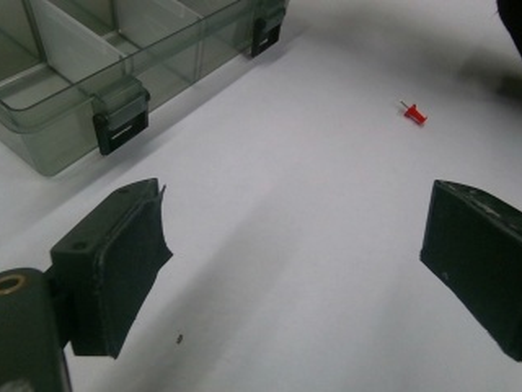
A vertical line starts at the photo's centre and slides sideways. To reach a side edge without ever crossing the latch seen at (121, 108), which way should it slide, left or right?
[A] right
[B] left
[A] right
Which vertical edge of the frame is not the closest one to the latch, left or right?
[A] right
[B] left
[A] right
